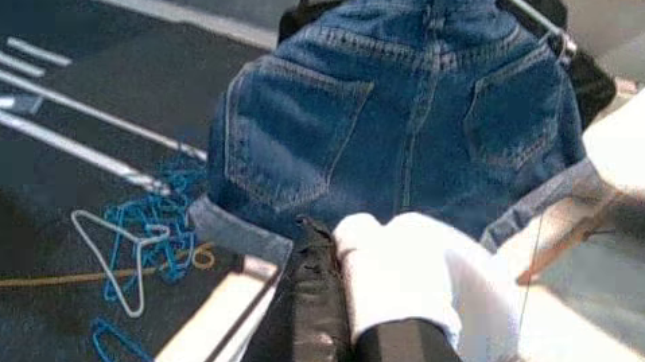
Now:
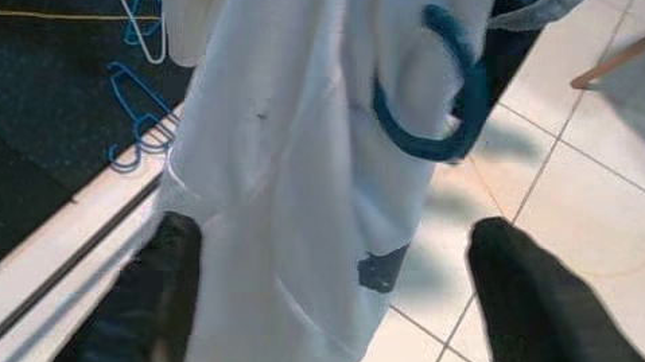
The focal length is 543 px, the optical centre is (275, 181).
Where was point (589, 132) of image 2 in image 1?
[544, 324]
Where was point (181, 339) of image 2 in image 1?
on the gripper
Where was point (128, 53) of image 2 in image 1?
[108, 308]
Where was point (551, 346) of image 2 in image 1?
on the gripper
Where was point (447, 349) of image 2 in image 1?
out of view
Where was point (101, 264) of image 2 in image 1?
out of view
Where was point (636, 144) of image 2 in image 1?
[589, 330]
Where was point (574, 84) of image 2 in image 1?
[519, 281]
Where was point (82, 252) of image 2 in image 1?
out of view
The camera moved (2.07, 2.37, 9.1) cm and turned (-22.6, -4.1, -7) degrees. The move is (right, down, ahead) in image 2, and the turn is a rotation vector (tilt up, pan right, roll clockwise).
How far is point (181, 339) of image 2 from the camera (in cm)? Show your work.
In image 1: it moves with the camera, so can't triangulate
Estimated depth ≈ 8.0 cm
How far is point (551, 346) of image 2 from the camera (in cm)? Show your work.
In image 1: it moves with the camera, so can't triangulate
Estimated depth ≈ 7.3 cm
